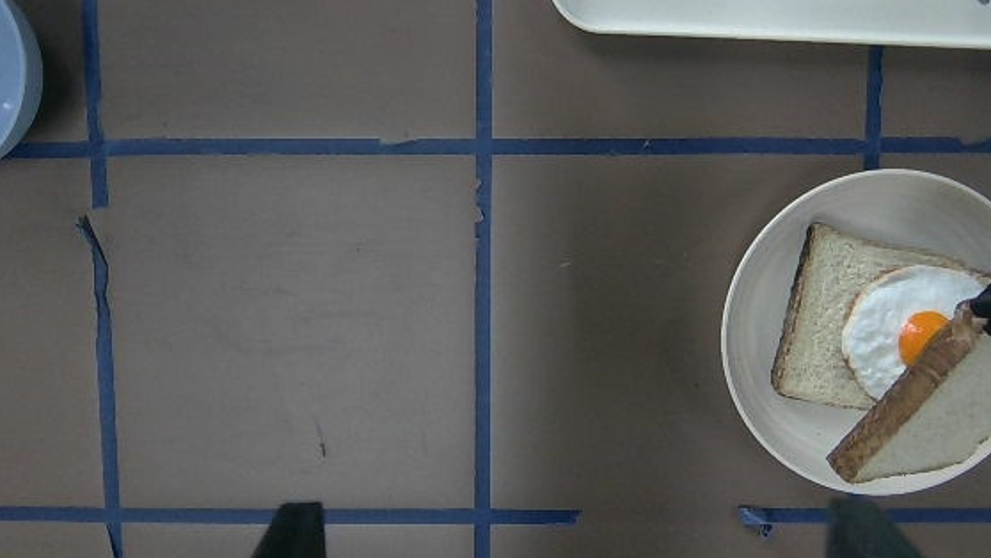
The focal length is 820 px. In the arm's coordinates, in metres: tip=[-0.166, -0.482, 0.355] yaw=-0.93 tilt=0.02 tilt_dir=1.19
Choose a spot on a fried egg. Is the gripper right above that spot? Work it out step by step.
Fried egg: pixel (904, 327)
Where the gripper would land: (529, 265)
Gap right in the picture ≈ 0.224 m
Gap up in the picture ≈ -0.035 m
Picture right, in the arm's axes = (cos(yaw), sin(yaw)) = (cos(-0.93), sin(-0.93)) = (0.598, -0.802)
Picture up, in the arm's axes = (-sin(yaw), cos(yaw)) = (0.802, 0.598)
Move = gap right * picture right + gap up * picture up = 0.224 * (0.598, -0.802) + (-0.035) * (0.802, 0.598) = (0.106, -0.201) m
Target = tip + move = (-0.166, -0.482) + (0.106, -0.201) = (-0.060, -0.683) m
Distance to move = sqrt(0.106^2 + (-0.201)^2) = 0.227 m
Lined up (within 0.02 m)? 0.227 >= 0.02, so no
